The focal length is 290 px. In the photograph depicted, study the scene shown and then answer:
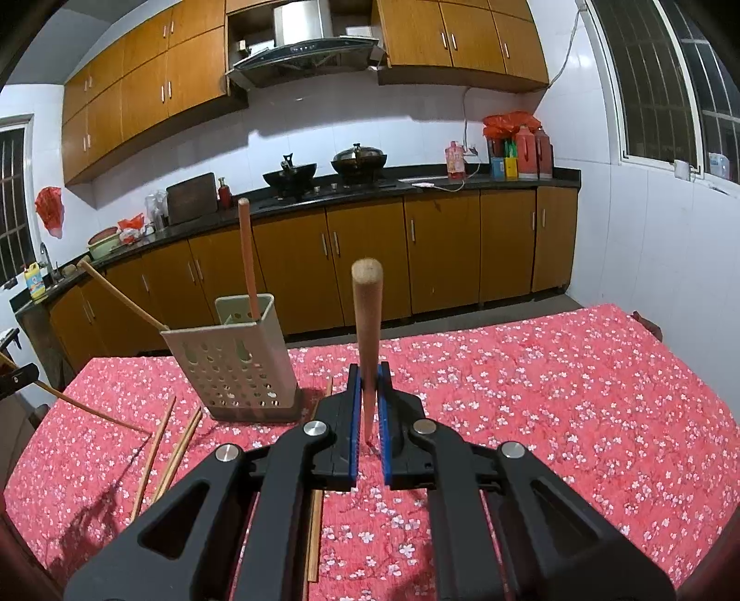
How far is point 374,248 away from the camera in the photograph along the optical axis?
1400 mm

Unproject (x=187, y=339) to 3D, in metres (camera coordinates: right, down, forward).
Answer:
(-0.187, 0.040, 0.249)

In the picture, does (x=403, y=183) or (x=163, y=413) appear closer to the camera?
(x=163, y=413)

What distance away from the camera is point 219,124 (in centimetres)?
148.1

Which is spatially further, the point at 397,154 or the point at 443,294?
the point at 397,154

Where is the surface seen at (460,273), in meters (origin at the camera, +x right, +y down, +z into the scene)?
(0.499, -0.147, 1.509)

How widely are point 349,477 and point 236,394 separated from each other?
11.08 inches

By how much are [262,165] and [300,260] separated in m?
0.83

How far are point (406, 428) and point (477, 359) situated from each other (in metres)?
0.34

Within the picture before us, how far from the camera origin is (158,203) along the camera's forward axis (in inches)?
60.73

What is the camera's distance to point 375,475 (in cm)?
23.9

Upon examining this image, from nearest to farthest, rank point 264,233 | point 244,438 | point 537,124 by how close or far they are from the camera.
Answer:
point 244,438 → point 264,233 → point 537,124

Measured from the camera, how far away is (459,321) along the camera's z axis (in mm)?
1586

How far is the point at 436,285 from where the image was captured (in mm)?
1527

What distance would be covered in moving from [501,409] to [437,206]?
121.7 centimetres

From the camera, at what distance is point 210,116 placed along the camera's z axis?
1.38 m

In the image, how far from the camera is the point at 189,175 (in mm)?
1596
